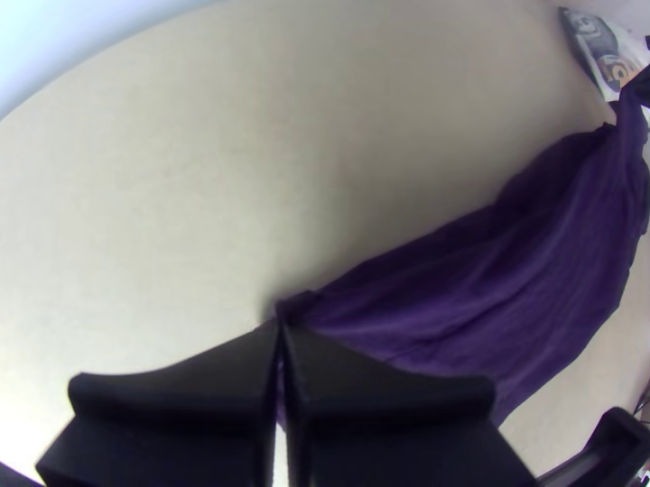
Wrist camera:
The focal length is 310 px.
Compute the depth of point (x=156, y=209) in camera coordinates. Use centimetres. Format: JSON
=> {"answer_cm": 16.7}
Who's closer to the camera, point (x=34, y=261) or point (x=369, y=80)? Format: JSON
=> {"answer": "point (x=34, y=261)"}
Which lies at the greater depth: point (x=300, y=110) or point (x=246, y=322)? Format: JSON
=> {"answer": "point (x=300, y=110)"}
